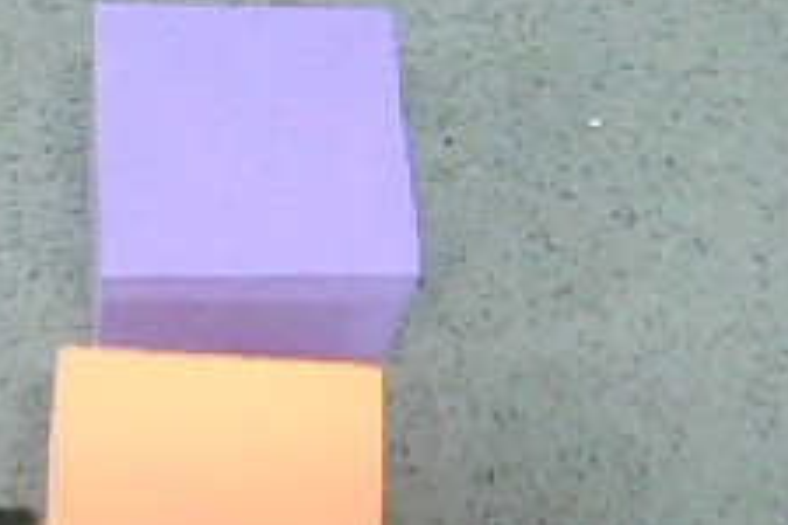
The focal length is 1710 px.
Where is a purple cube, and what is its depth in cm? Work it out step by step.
Pixel: (250, 169)
Edges: (96, 182), (411, 182)
Apparent size = 411 − 96 = 315 px
True size ≈ 6.0 cm
Distance from the camera = focal length × true size ÷ apparent size = 1710 × 6.0 ÷ 315 = 32.6 cm
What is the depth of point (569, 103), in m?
0.420
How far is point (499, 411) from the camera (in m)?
0.378
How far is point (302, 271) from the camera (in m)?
0.319
